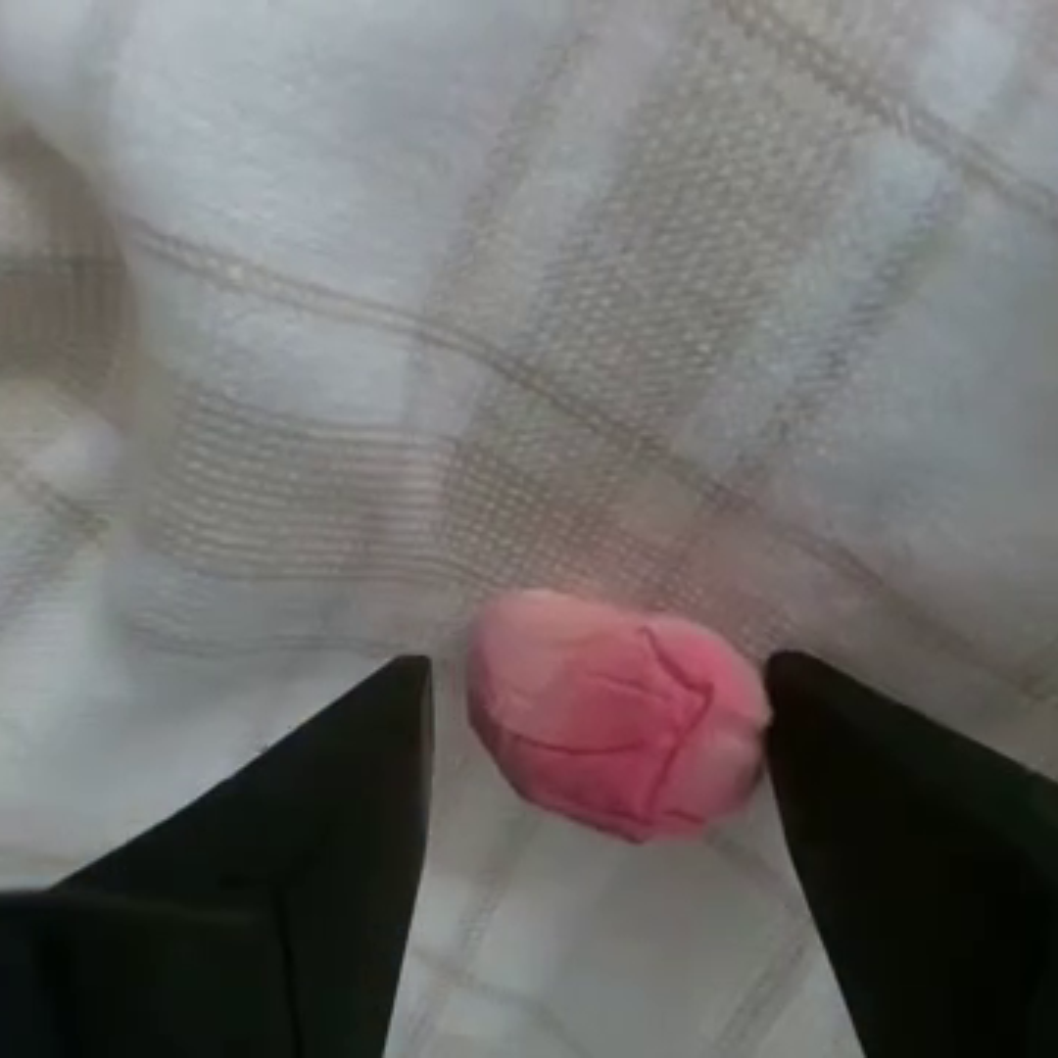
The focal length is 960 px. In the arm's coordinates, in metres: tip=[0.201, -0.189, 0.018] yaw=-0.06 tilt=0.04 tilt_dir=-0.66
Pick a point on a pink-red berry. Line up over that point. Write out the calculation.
Pink-red berry: pixel (615, 724)
Where the gripper would land: (612, 692)
Offset right in the image ≈ -0.002 m
Offset up in the image ≈ 0.006 m, after correcting for the viewing angle (in raw pixels, the point is below the landing spot)
Image right, in the arm's axes = (cos(yaw), sin(yaw)) = (cos(-0.06), sin(-0.06)) = (0.998, -0.060)
Image up, in the arm's axes = (-sin(yaw), cos(yaw)) = (0.060, 0.998)
Move = offset right * image right + offset up * image up = -0.002 * (0.998, -0.060) + 0.006 * (0.060, 0.998) = (-0.002, 0.006) m
Target = tip + move = (0.201, -0.189) + (-0.002, 0.006) = (0.199, -0.183) m
Length of the move = sqrt((-0.002)^2 + 0.006^2) = 0.006 m
Lined up before moving (within 0.02 m)? 0.006 < 0.02, so yes
